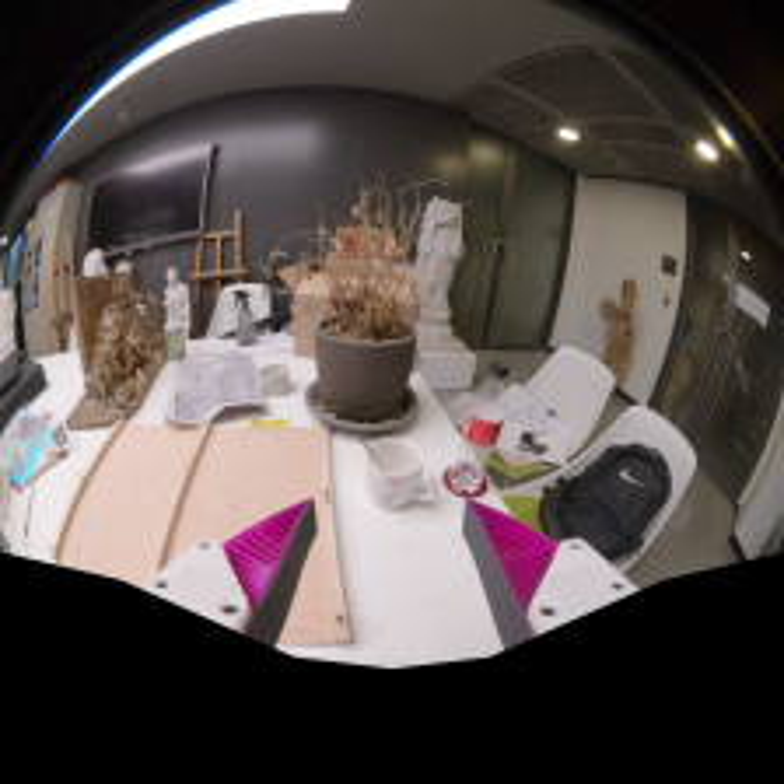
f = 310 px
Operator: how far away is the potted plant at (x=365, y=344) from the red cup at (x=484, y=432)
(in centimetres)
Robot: 26.9 cm
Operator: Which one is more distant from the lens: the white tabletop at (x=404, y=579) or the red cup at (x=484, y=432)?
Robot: the red cup
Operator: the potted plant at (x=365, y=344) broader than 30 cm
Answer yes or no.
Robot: no
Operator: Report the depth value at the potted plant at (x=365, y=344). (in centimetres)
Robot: 56.8 cm
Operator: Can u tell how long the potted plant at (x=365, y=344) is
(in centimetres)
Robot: 31.2 cm
